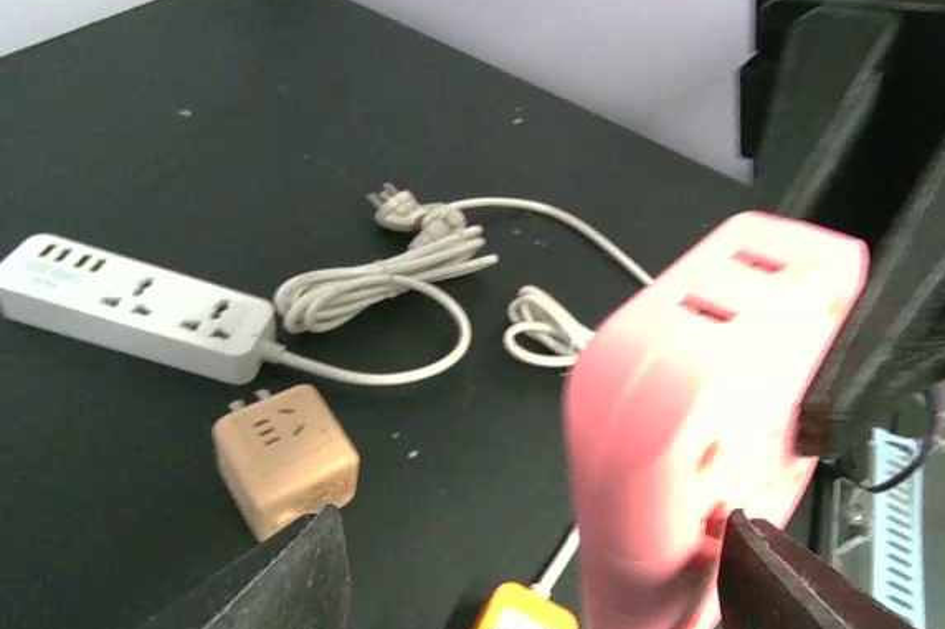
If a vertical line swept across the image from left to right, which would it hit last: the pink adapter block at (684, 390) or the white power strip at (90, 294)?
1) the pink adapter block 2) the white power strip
1
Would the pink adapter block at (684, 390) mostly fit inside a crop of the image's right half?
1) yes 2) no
1
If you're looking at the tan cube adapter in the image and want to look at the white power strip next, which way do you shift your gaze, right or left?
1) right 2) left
2
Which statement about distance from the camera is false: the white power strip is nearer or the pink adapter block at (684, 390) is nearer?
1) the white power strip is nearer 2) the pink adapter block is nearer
1
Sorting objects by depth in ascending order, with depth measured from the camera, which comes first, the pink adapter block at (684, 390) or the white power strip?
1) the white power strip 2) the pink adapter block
2
